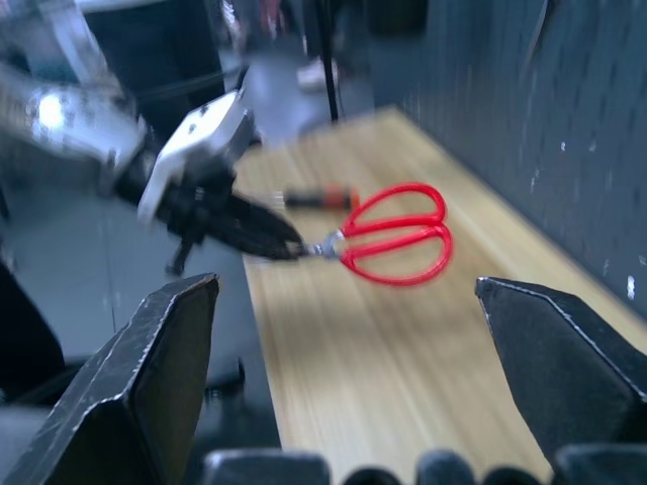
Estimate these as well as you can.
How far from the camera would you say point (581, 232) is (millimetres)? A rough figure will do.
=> 354 millimeters
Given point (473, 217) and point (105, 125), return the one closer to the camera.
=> point (105, 125)
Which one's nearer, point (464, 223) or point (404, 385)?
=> point (404, 385)
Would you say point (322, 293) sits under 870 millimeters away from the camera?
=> yep
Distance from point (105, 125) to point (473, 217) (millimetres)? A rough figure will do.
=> 344 millimeters
